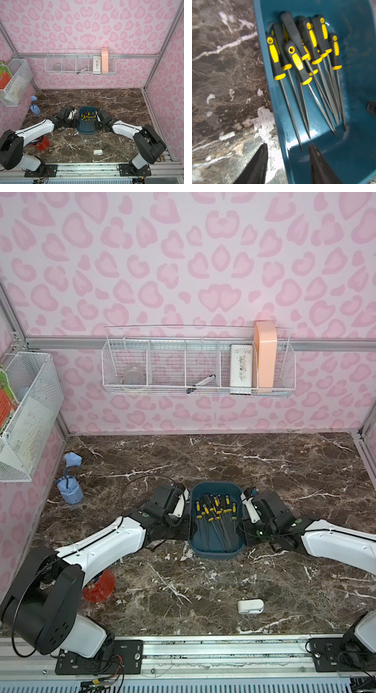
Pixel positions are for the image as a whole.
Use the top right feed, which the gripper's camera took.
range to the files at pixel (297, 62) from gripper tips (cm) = 10.1
